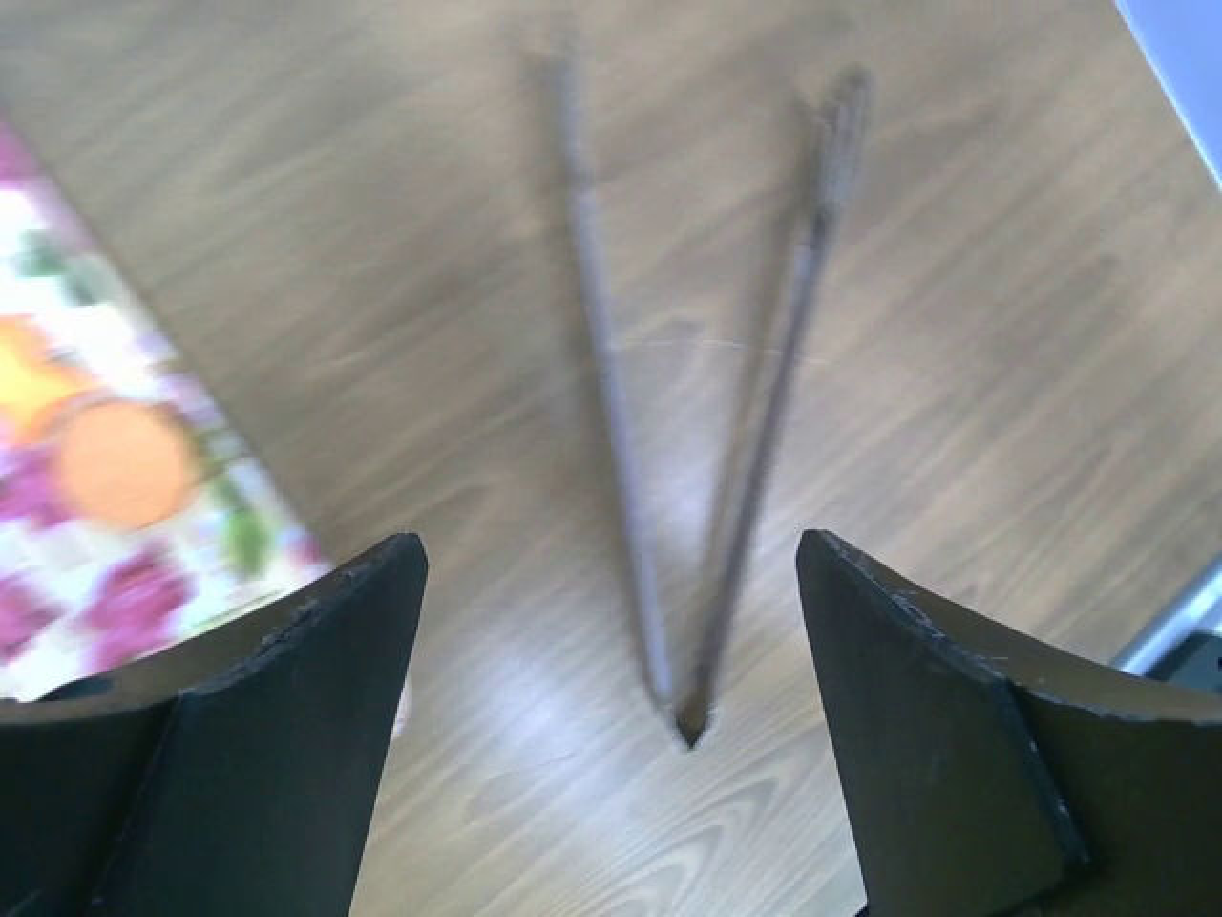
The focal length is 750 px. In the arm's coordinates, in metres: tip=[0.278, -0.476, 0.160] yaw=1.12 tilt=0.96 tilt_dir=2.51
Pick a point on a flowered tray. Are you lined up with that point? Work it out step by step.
Flowered tray: pixel (146, 530)
Where the gripper would land, going straight down: (523, 532)
Error right in the picture ≈ -0.131 m
Error up in the picture ≈ 0.003 m
Picture right, in the arm's axes = (cos(yaw), sin(yaw)) = (cos(1.12), sin(1.12)) = (0.436, 0.900)
Picture up, in the arm's axes = (-sin(yaw), cos(yaw)) = (-0.900, 0.436)
Move = error right × picture right + error up × picture up = -0.131 × (0.436, 0.900) + 0.003 × (-0.900, 0.436) = (-0.060, -0.117) m
Goal = tip + move = (0.278, -0.476) + (-0.060, -0.117) = (0.218, -0.593) m
Length of the move = √((-0.060)² + (-0.117)²) = 0.131 m
Lined up (within 0.02 m)? 0.131 ≥ 0.02, so no
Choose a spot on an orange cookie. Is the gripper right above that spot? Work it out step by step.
Orange cookie: pixel (125, 457)
Where the gripper would land, going straight down: (523, 532)
Error right in the picture ≈ -0.136 m
Error up in the picture ≈ 0.028 m
Picture right, in the arm's axes = (cos(yaw), sin(yaw)) = (cos(1.12), sin(1.12)) = (0.436, 0.900)
Picture up, in the arm's axes = (-sin(yaw), cos(yaw)) = (-0.900, 0.436)
Move = error right × picture right + error up × picture up = -0.136 × (0.436, 0.900) + 0.028 × (-0.900, 0.436) = (-0.084, -0.110) m
Goal = tip + move = (0.278, -0.476) + (-0.084, -0.110) = (0.194, -0.586) m
Length of the move = √((-0.084)² + (-0.110)²) = 0.138 m
Lined up (within 0.02 m)? 0.138 ≥ 0.02, so no
